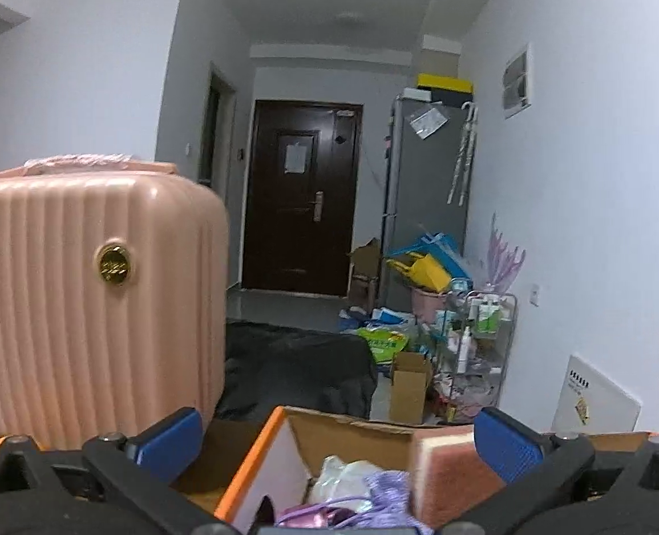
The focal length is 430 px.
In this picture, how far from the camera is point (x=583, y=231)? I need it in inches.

50.3

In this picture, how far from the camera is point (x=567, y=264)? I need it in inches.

54.2

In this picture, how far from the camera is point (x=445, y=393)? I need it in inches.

76.5

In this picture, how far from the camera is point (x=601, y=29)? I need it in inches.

42.5

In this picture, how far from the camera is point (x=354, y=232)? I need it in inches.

181.9

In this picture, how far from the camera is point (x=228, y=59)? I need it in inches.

135.8

